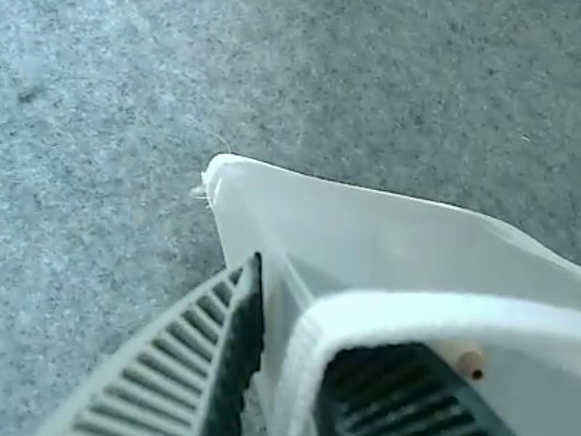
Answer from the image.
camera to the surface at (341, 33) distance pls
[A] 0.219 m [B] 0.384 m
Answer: B
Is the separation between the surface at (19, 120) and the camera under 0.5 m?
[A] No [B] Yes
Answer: B
